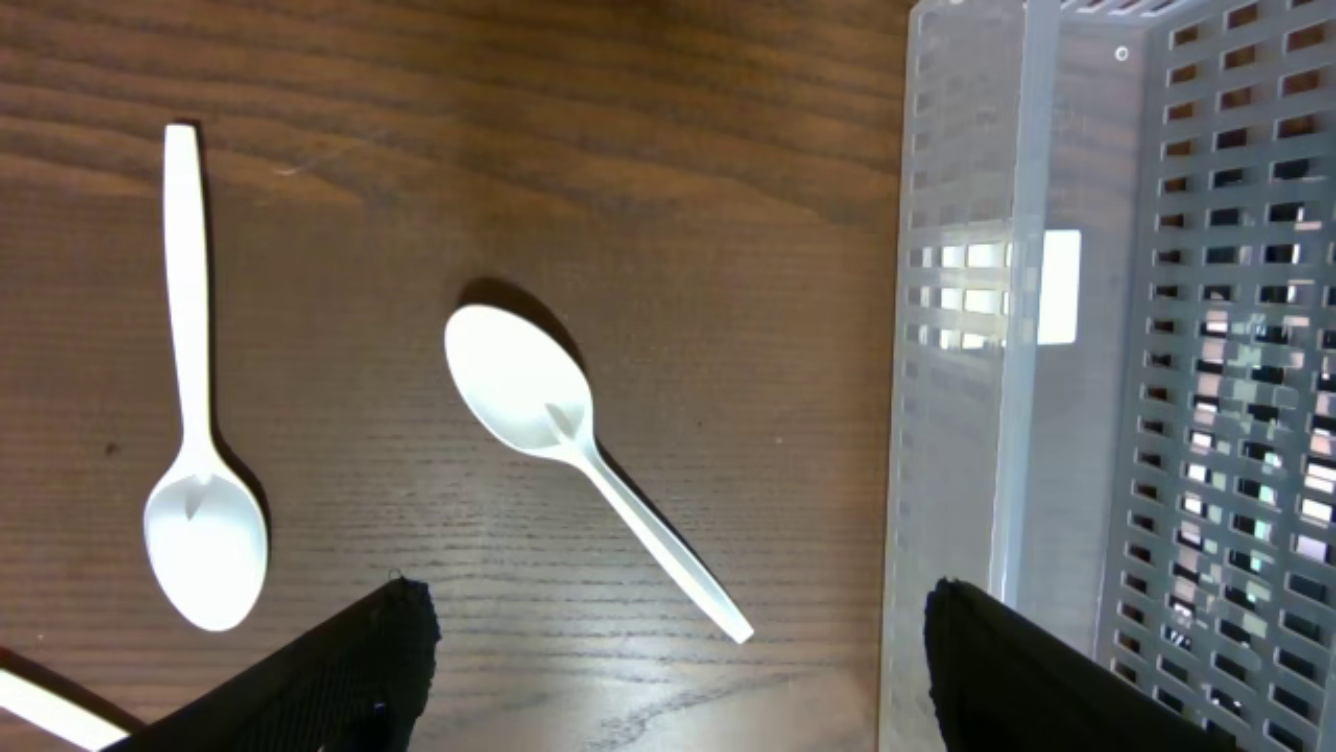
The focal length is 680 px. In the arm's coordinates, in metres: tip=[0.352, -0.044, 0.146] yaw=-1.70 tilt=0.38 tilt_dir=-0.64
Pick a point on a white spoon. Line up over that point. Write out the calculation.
White spoon: pixel (522, 383)
Spot straight below the gripper: (588, 421)
Error right in the image ≈ -0.022 m
Error up in the image ≈ 0.013 m
Image right, in the arm's axes = (cos(yaw), sin(yaw)) = (cos(-1.70), sin(-1.70)) = (-0.129, -0.992)
Image up, in the arm's axes = (-sin(yaw), cos(yaw)) = (0.992, -0.129)
Move = error right × image right + error up × image up = -0.022 × (-0.129, -0.992) + 0.013 × (0.992, -0.129) = (0.016, 0.020) m
Goal = tip + move = (0.352, -0.044) + (0.016, 0.020) = (0.368, -0.024) m
Distance to move = √(0.016² + 0.020²) = 0.026 m
Lined up to begin with (within 0.02 m)? 0.026 ≥ 0.02, so no
